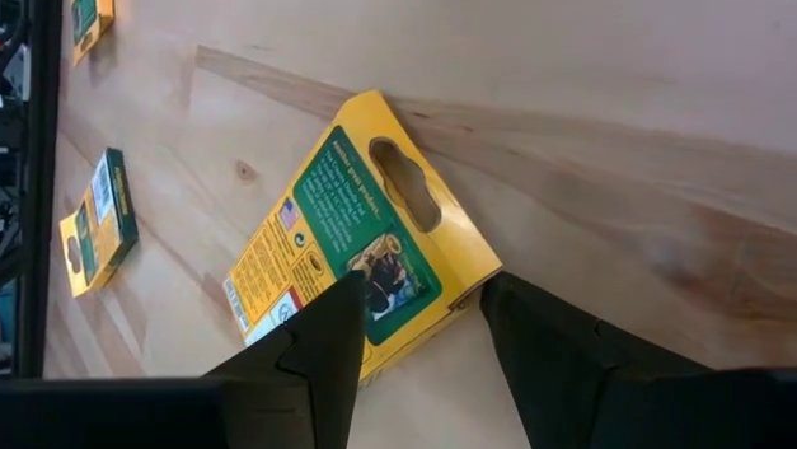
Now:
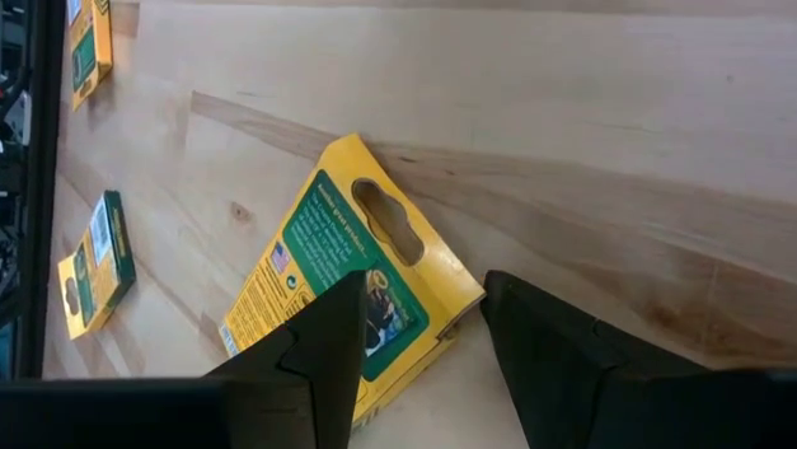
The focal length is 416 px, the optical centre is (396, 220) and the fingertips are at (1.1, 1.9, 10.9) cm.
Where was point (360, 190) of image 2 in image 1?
[377, 149]
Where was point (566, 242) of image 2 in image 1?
[586, 201]
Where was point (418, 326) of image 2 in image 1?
[430, 293]
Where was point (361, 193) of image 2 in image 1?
[379, 153]
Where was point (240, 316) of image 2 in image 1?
[245, 271]
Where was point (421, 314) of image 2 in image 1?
[434, 282]
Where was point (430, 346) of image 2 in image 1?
[441, 315]
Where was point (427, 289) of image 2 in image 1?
[442, 258]
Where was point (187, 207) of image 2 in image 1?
[190, 166]
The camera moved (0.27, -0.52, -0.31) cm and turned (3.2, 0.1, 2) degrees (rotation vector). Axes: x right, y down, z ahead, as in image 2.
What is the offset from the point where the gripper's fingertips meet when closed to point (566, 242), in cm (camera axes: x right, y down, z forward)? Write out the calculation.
In image 1: (586, 201)
Lens distortion: small
Corrected for the turn = (586, 201) rotated by (-3.2, -0.1, -2) degrees = (584, 218)
Disparity in y = 218 - 242 = -24 px
Pixels from centre = 218 - 220 = -2 px
Depth = (focal length × move down - pixels from centre × move ahead) / disparity = (416 × (-0.52) - (-2) × (-0.31)) / (-24) = (-216.32 - 0.62) / (-24) = -216.94 / (-24) = 9.0 cm
Right of the camera = (x - centre x) × depth / focal length = (566 - 396) × 9.0 / 416 = 3.7 cm
Down from the camera = (y - centre y) × depth / focal length = (242 - 220) × 9.0 / 416 = 0.5 cm
From the fingertips = (right, down, depth) - fingertips = (3.7, 0.5, 9.0) - (1.1, 1.9, 10.9) = (2.6, -1.4, -1.9) cm
Between the fingers? no
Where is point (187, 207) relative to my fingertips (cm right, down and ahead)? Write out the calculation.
In image 1: (190, 166)
Lens distortion: small, but there's too little parallax to triangulate reliably
Depth by eye ≈ 20.1 cm
Right of the camera = (x - centre x) × depth / focal length = (187 - 396) × 20.1 / 416 = -10.1 cm
Down from the camera = (y - centre y) × depth / focal length = (207 - 220) × 20.1 / 416 = -0.6 cm
From the fingertips = (right, down, depth) - fingertips = (-10.1, -0.6, 20.1) - (1.1, 1.9, 10.9) = (-11.2, -2.5, 9.2) cm
Between the fingers? no
